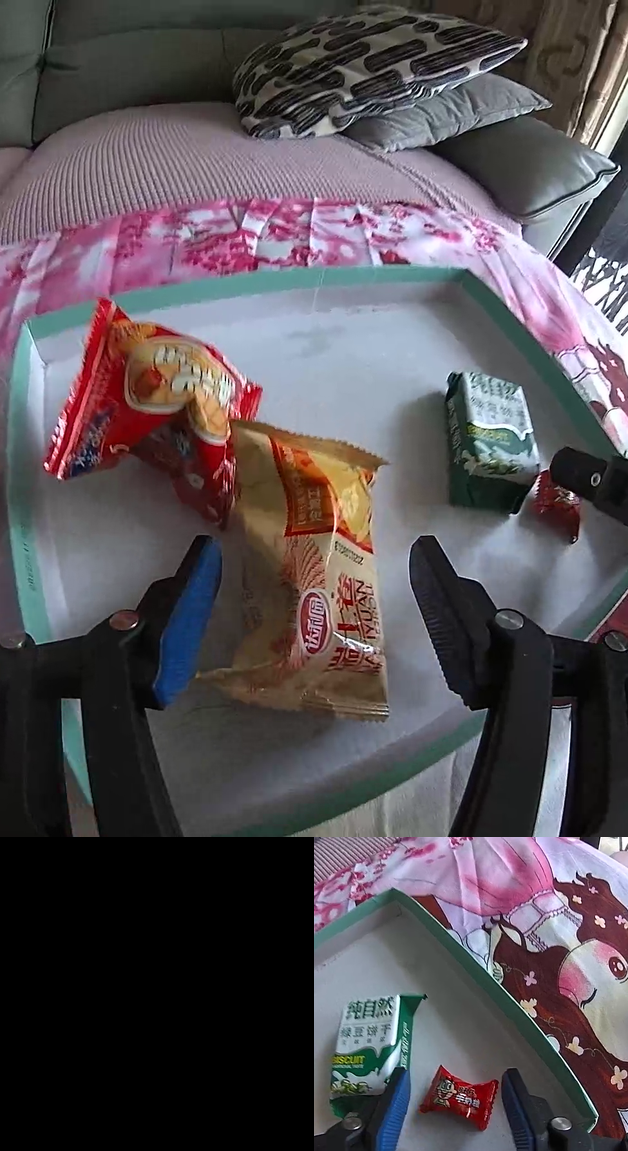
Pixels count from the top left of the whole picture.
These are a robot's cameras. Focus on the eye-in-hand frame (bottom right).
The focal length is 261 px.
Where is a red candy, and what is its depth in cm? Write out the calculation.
Pixel: (459, 1096)
Opposite edges: (429, 1088), (492, 1106)
Size in the image = sqrt((492 - 429)^2 + (1106 - 1088)^2) = 66 px
Real size: about 3.6 cm
Distance = focal length * real size / size in the image = 261 * 3.6 / 66 = 14.2 cm
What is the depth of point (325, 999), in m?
0.20
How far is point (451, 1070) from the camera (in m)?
0.15
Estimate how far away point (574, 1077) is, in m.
0.11
